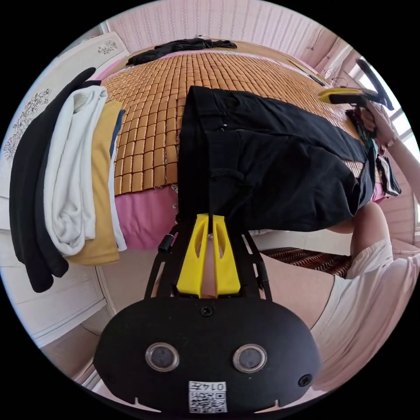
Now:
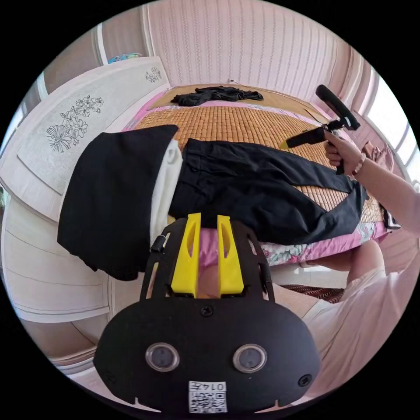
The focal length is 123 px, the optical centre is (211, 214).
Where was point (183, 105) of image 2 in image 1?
[139, 63]
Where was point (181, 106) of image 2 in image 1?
[136, 65]
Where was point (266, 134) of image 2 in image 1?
[240, 73]
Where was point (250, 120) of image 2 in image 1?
[220, 62]
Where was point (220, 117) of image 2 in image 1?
[180, 63]
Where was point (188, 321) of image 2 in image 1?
on the gripper
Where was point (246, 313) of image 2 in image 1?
on the gripper
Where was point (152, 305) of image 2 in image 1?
on the gripper
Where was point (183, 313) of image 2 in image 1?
on the gripper
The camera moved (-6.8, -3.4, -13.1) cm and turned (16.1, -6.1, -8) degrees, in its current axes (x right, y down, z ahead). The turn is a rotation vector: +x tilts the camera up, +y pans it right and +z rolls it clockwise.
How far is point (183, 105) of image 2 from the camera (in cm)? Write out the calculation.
Match in image 1: (139, 63)
Lens distortion: too large to triangulate
Depth: about 78.5 cm
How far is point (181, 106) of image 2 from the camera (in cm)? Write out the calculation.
Match in image 1: (136, 65)
Lens distortion: too large to triangulate
Depth: about 78.1 cm
